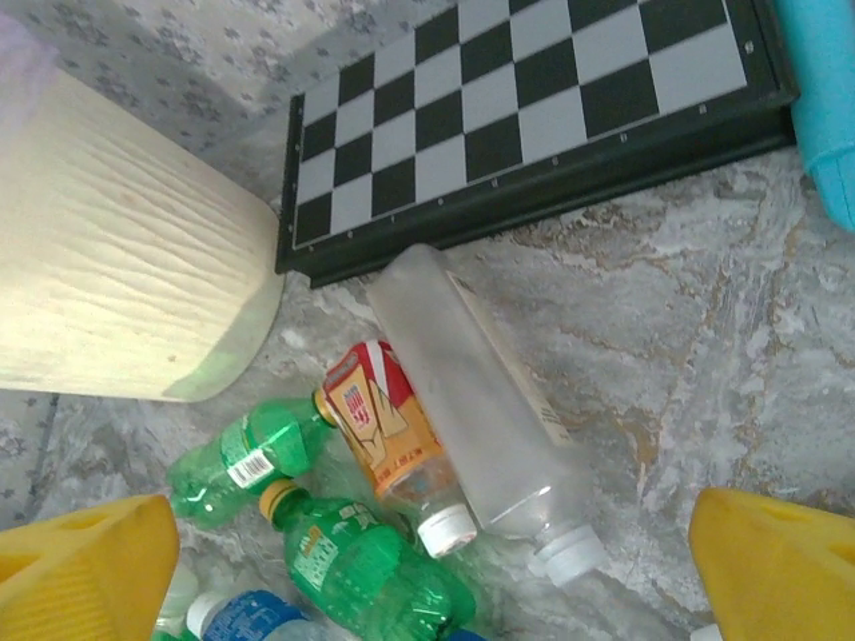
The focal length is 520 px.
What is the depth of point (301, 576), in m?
0.303
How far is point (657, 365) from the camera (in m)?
0.283
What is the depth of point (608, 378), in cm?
29.6
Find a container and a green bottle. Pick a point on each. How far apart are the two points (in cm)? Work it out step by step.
Container: pixel (524, 473), depth ≈ 25.0 cm
Green bottle: pixel (388, 593), depth ≈ 27.7 cm
Gap in the image plane ≈ 9.9 cm
Depth gap = 27.7 − 25.0 = 2.7 cm
Distance = √(gap in the image plane² + depth gap²) = √(9.9² + 2.7²) = 10.3 cm
